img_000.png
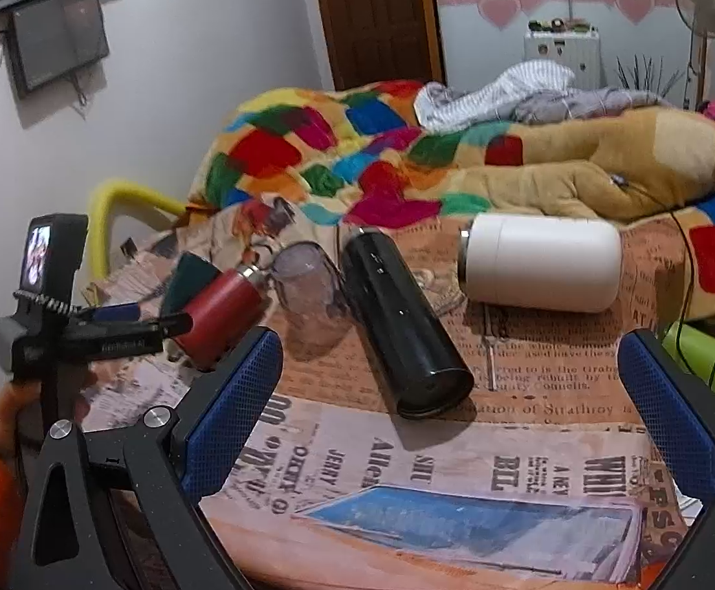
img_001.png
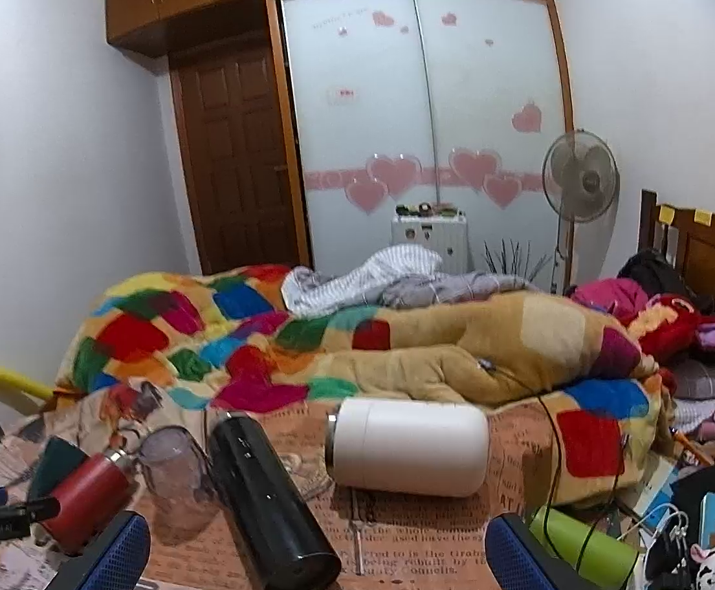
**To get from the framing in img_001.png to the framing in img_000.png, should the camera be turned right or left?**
left

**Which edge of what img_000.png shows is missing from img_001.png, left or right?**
left

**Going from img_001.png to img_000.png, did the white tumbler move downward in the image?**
no

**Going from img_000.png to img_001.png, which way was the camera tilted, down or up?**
up

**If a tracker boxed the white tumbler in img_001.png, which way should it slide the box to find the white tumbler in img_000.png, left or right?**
right

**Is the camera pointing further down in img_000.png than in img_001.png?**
yes

